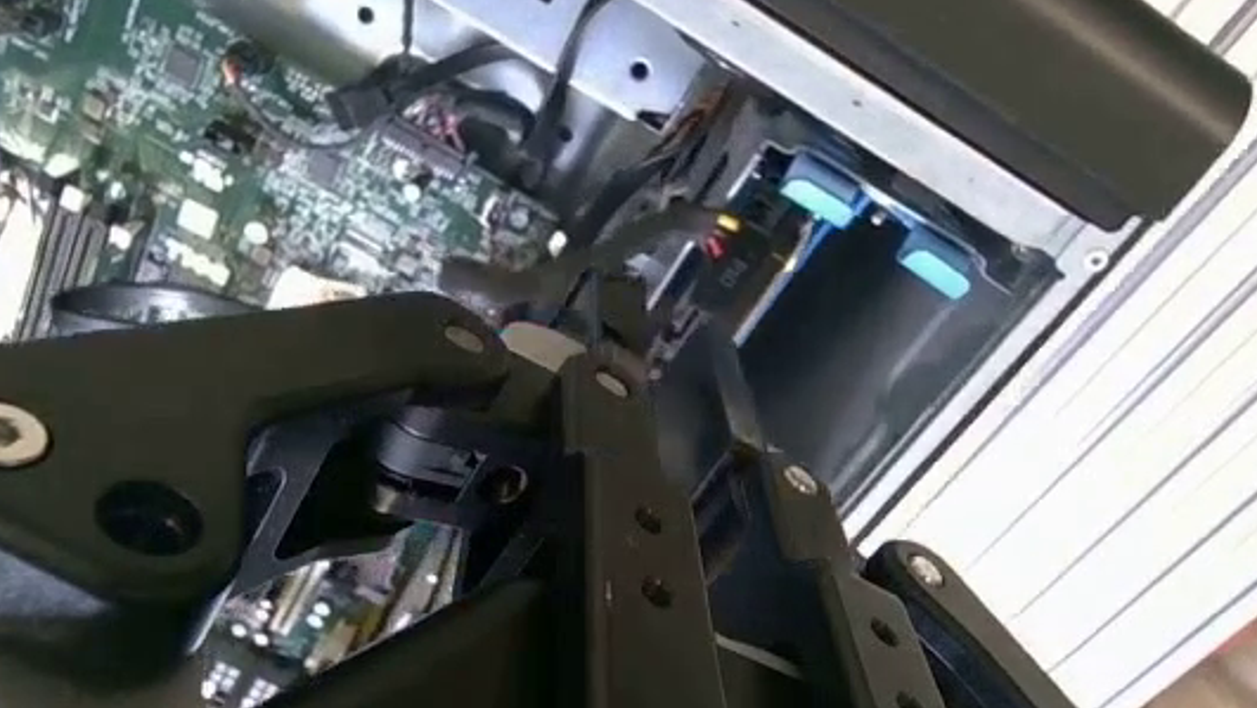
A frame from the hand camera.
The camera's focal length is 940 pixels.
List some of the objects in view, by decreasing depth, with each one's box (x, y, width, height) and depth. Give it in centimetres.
1. black cable: [447, 83, 88, 64]; 32.4 cm
2. black cable: [220, 54, 140, 98]; 31.7 cm
3. black cable: [327, 40, 189, 90]; 31.2 cm
4. black cable: [566, 154, 109, 95]; 27.1 cm

